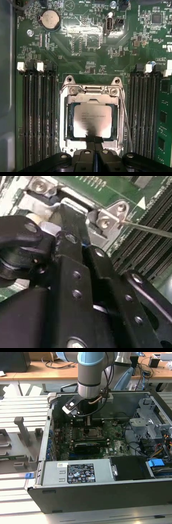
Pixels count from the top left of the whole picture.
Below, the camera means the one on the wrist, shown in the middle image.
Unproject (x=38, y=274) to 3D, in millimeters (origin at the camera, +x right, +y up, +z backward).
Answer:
(-21, -5, -115)

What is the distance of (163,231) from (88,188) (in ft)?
0.191

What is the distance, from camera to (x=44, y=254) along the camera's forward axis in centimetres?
11.5

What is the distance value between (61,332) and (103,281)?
0.144ft

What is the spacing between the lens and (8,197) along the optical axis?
0.503 ft

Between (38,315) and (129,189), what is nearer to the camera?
(38,315)

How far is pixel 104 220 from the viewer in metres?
0.168

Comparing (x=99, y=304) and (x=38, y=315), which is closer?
(x=38, y=315)

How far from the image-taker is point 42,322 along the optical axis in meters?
0.078

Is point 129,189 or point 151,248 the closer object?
point 129,189

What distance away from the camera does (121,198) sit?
0.165m

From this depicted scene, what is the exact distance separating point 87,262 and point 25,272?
0.029 meters

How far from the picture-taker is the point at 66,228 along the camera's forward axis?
14.0 cm

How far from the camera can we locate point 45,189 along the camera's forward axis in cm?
15.1

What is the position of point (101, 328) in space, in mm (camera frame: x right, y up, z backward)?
(5, -21, -90)

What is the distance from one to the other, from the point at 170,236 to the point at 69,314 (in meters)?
0.124

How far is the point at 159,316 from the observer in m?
0.115
